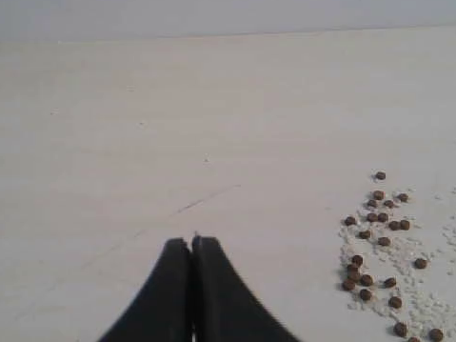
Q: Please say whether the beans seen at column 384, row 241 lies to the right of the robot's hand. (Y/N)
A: Y
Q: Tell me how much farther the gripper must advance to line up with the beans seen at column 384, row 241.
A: 19.8 centimeters
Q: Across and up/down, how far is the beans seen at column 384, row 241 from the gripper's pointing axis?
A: right by 14.3 centimeters and down by 11.4 centimeters
